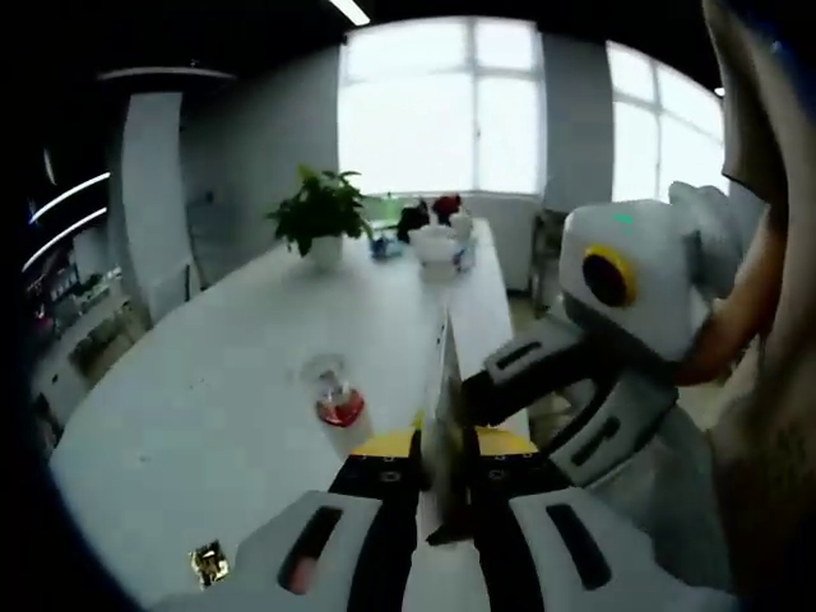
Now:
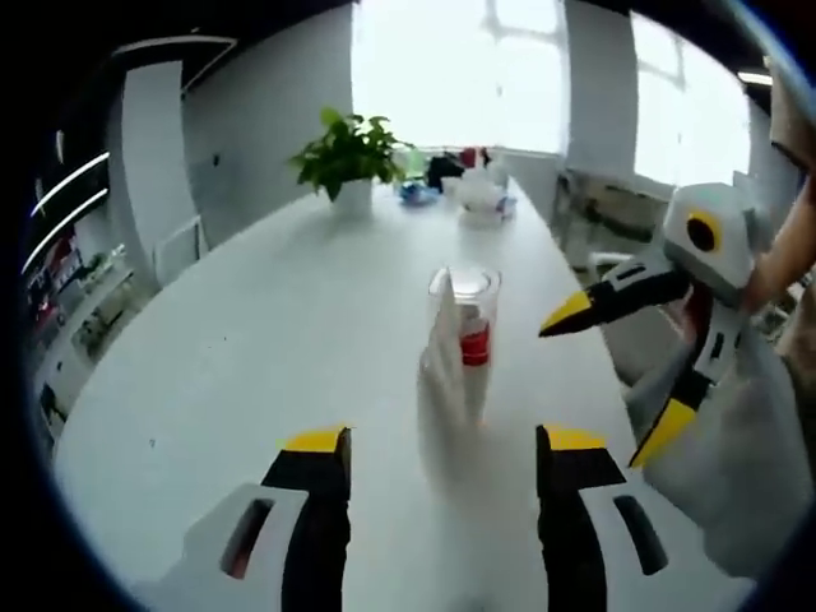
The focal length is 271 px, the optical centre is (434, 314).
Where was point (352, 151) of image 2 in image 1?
[323, 207]
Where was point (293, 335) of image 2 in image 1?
[257, 383]
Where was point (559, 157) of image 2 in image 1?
[536, 197]
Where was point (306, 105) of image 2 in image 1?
[295, 147]
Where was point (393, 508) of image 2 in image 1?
hidden
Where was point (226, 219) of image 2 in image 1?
[217, 256]
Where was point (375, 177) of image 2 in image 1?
[343, 233]
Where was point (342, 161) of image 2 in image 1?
[313, 217]
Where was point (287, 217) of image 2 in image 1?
[268, 265]
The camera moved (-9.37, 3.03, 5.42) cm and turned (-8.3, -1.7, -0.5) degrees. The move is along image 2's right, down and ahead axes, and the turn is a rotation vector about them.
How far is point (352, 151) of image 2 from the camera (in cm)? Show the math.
Same point in image 1: (323, 207)
Lens distortion: too large to triangulate
Estimated depth ≈ 68.7 cm
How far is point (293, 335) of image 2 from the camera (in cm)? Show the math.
Same point in image 1: (257, 383)
Lens distortion: too large to triangulate
Estimated depth ≈ 36.5 cm
